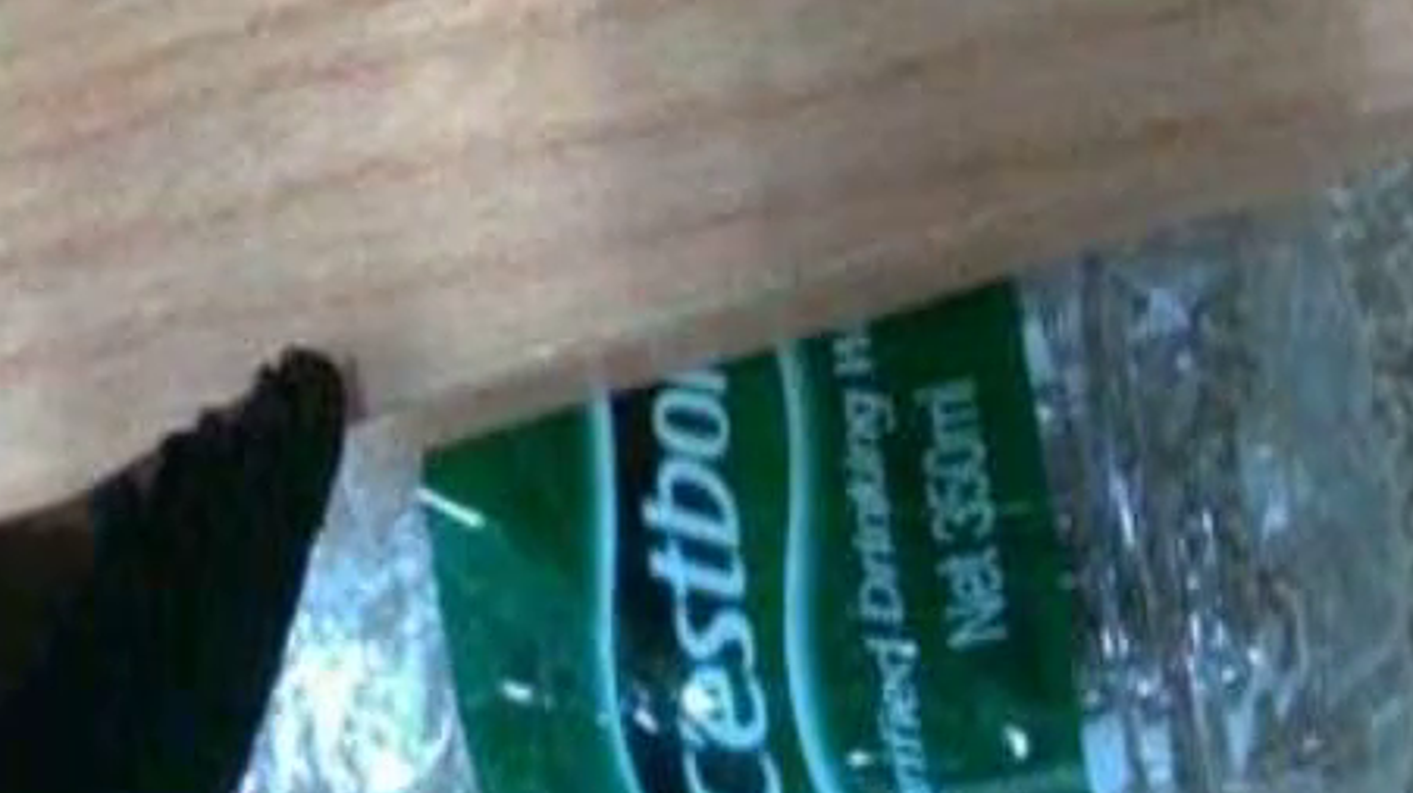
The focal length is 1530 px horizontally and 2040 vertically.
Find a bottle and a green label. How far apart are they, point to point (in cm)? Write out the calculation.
Bottle: pixel (1082, 575), depth ≈ 13.0 cm
Green label: pixel (756, 597), depth ≈ 13.1 cm
Difference in the image plane ≈ 2.8 cm
Depth difference = 13.1 - 13.0 = 0.1 cm
Straight-line distance = √(difference in the image plane² + depth difference²) = √(2.8² + 0.1²) = 2.8 cm
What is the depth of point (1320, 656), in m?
0.143
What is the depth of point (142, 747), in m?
0.097
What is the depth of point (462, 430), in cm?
13.3
